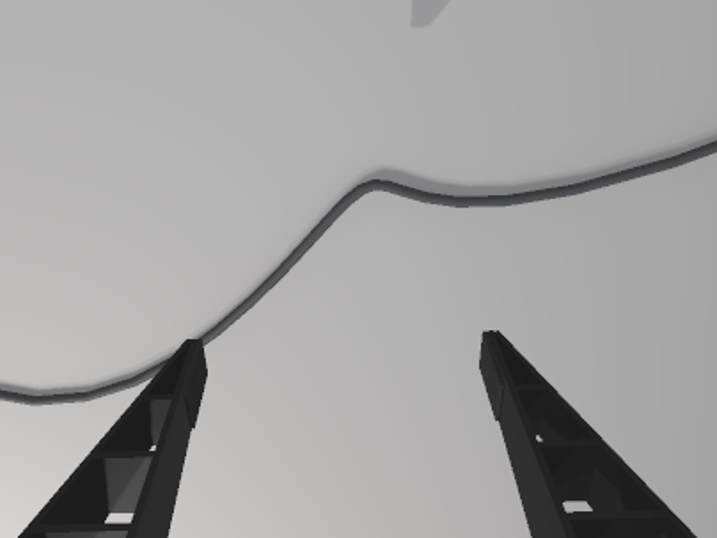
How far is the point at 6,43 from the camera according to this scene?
0.647 ft

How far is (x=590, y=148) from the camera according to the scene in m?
0.230

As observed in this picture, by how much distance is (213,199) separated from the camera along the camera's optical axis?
23.2 centimetres

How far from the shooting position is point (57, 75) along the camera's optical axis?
204 millimetres

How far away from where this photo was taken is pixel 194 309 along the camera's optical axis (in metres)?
0.257

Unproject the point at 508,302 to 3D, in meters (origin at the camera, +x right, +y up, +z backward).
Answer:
(0.061, -0.013, -0.265)

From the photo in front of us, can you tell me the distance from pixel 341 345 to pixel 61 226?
0.397 feet

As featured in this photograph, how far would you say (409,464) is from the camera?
1.023ft

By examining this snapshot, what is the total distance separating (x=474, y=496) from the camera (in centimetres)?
32.6

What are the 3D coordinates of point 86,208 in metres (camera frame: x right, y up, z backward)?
(-0.101, 0.023, -0.230)

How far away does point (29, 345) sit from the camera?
262mm

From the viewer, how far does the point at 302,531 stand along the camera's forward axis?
0.334 meters

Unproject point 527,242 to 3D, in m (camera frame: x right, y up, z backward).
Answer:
(0.066, 0.011, -0.250)
